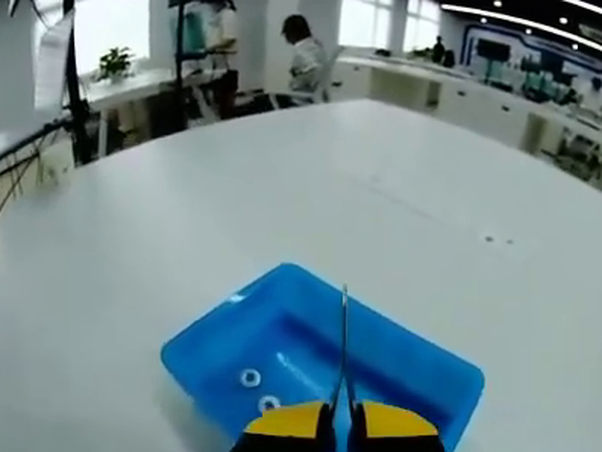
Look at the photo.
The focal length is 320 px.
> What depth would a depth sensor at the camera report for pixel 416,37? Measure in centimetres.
507
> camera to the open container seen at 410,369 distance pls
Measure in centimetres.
19
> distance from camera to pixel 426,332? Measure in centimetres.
25
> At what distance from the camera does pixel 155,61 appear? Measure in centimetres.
354
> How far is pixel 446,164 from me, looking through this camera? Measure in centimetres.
58
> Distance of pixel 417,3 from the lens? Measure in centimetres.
475
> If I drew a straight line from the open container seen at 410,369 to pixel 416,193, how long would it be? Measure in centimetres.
33
